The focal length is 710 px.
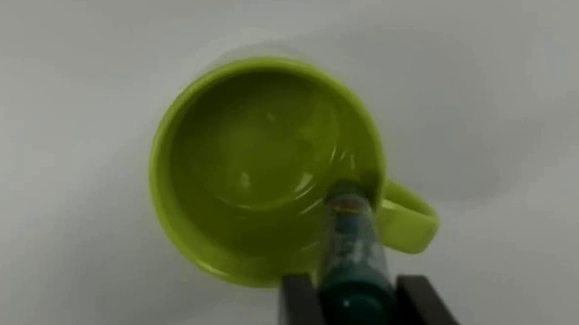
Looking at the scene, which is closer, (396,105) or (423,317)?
(423,317)

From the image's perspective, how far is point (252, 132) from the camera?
31.7 centimetres

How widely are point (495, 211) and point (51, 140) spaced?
221 millimetres

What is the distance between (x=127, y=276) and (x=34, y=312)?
0.054 meters

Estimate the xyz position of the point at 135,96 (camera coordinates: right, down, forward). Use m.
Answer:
(-0.073, -0.031, 0.336)

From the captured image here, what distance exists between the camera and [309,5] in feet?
1.093

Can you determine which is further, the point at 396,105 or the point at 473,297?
the point at 473,297

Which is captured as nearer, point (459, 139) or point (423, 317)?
point (423, 317)

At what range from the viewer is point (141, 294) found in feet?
1.180

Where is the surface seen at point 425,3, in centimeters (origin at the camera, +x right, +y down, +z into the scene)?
(6.0, -7.1, 33.7)

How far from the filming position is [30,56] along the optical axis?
0.329 metres

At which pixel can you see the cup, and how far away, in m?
[236, 139], 0.318 m

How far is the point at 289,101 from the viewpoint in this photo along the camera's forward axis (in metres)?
0.313

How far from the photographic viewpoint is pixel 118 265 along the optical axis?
1.165 ft

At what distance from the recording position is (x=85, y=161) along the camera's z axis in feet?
1.120

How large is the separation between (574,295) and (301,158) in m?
0.169

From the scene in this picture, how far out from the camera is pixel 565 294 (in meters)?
0.377

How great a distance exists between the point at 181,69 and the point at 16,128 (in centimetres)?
8.5
